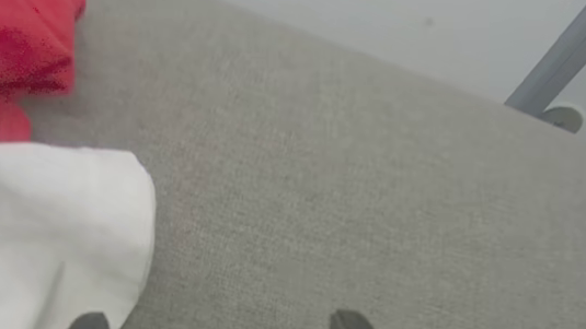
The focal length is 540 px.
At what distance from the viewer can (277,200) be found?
21.9cm

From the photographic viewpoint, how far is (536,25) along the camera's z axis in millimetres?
475

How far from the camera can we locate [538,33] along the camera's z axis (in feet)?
1.570

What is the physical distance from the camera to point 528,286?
0.796 ft

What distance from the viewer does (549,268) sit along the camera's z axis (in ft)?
0.833

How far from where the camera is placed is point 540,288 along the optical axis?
24.4 centimetres
